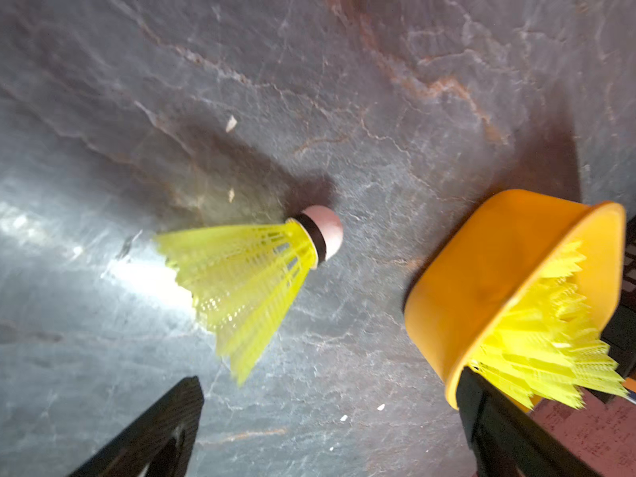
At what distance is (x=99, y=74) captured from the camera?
0.304 feet

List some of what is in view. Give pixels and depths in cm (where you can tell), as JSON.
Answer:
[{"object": "shuttlecock", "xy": [241, 272]}, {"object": "box", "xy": [481, 281], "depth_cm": 16.5}]

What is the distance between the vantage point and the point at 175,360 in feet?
0.502

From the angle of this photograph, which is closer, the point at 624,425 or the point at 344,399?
the point at 344,399

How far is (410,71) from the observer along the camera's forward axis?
0.445 ft

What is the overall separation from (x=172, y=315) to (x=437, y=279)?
168 mm

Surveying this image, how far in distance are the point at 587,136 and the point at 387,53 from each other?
23.1cm

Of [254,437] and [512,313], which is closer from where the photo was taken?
[512,313]

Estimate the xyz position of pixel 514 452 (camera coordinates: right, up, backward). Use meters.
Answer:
(0.051, -0.051, -0.067)

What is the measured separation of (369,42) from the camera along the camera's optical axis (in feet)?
0.399

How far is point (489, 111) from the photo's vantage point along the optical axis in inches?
6.63

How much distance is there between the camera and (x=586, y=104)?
0.207 metres

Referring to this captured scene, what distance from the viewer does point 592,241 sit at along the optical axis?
0.195 metres

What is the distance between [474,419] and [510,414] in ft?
0.055

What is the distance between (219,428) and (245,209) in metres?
0.154

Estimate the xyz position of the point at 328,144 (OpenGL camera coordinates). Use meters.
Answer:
(0.006, 0.044, -0.135)

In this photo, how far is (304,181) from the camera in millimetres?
138

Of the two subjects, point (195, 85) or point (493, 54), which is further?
point (493, 54)
